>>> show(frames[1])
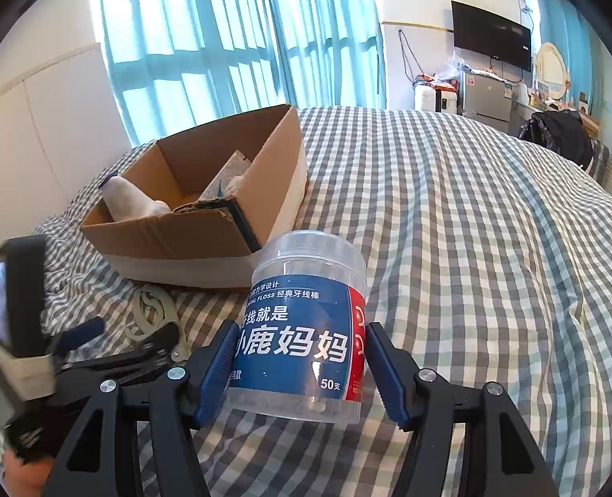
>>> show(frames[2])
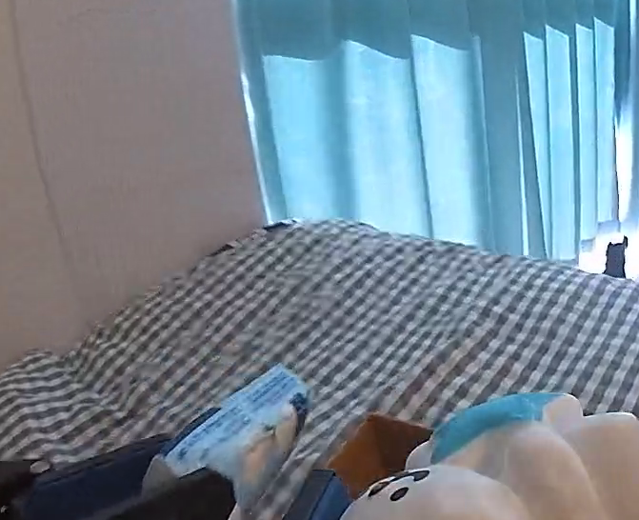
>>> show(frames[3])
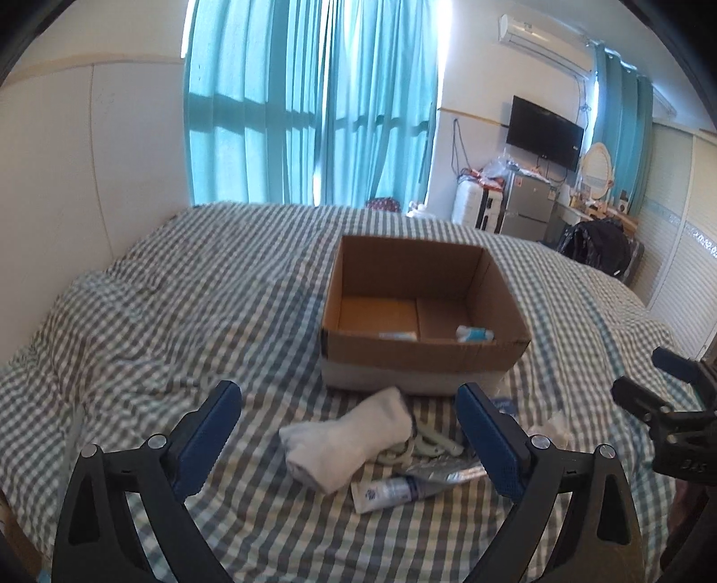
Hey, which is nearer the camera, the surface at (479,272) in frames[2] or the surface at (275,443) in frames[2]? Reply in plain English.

Between the surface at (479,272) in frames[2] and the surface at (275,443) in frames[2], the one that comes first in depth is the surface at (275,443) in frames[2].

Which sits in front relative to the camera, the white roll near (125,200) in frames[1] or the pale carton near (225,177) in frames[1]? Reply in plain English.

Of the white roll near (125,200) in frames[1] and the pale carton near (225,177) in frames[1], the camera is closer to the white roll.

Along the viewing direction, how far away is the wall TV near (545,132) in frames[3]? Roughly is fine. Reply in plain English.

Looking through the camera, the wall TV near (545,132) in frames[3] is about 1426 mm away.

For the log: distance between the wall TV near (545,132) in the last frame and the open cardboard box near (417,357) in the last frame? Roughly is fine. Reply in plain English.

The open cardboard box near (417,357) in the last frame lies at a distance from the wall TV near (545,132) in the last frame of about 2375 mm.

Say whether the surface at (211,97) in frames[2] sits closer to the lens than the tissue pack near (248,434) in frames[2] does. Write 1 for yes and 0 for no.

0

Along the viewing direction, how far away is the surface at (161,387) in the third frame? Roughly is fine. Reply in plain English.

The camera sees the surface at (161,387) in the third frame at a depth of 273 mm.

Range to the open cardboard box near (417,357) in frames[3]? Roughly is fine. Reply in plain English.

The distance from the camera to the open cardboard box near (417,357) in frames[3] is 249 mm.

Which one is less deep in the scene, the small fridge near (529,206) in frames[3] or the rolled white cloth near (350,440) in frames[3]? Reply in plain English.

In the comparison between the small fridge near (529,206) in frames[3] and the rolled white cloth near (350,440) in frames[3], the closer to the camera is the rolled white cloth.

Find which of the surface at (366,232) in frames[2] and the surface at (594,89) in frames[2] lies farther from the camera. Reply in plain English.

Checking the surface at (366,232) in frames[2] against the surface at (594,89) in frames[2], the farther from the camera turns out to be the surface at (594,89) in frames[2].

